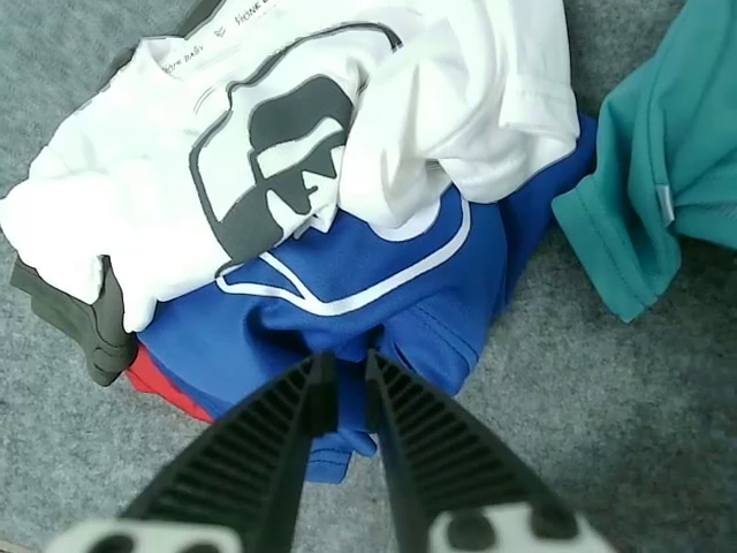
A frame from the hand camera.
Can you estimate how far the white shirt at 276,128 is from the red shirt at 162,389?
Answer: 15.3 cm
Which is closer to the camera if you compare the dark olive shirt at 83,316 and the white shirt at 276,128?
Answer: The white shirt
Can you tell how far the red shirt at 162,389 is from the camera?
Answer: 25.8 cm
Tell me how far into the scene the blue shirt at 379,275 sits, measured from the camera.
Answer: 18.1 cm
